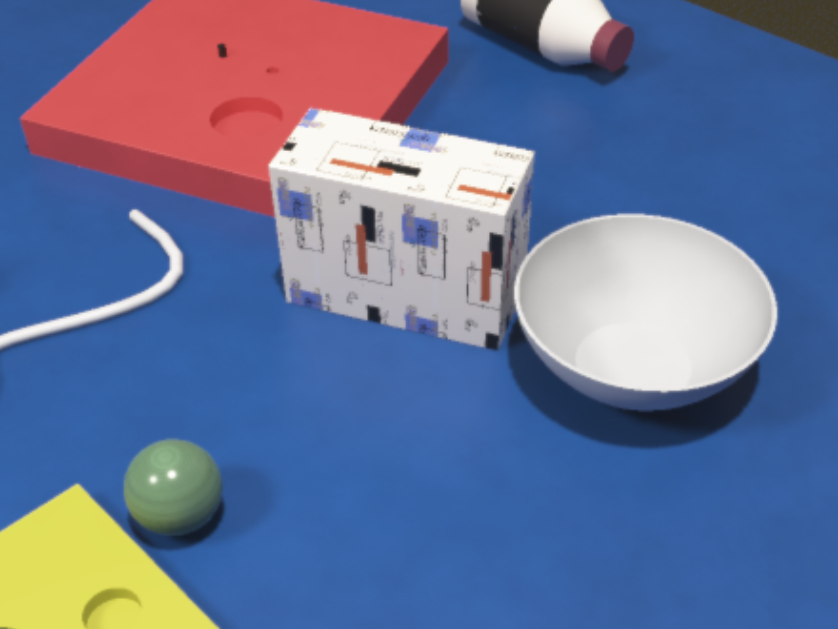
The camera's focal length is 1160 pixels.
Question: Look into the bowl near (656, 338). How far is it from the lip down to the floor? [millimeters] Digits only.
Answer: 46

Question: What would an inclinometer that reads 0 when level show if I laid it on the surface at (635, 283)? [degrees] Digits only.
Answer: 49

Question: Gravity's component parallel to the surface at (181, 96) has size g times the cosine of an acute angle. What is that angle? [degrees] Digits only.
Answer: 90

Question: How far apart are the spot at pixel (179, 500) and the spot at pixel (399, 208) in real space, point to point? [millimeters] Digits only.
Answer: 174

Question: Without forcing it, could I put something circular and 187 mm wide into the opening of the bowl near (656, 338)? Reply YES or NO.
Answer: NO

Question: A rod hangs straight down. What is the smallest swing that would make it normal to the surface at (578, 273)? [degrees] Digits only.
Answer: 54

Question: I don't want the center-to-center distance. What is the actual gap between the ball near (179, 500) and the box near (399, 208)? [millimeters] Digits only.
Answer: 127

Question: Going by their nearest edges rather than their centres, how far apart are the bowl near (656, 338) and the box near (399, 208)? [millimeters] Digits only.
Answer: 6

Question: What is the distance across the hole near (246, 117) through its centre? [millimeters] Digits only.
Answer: 44

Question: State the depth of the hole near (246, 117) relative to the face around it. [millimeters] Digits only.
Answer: 10

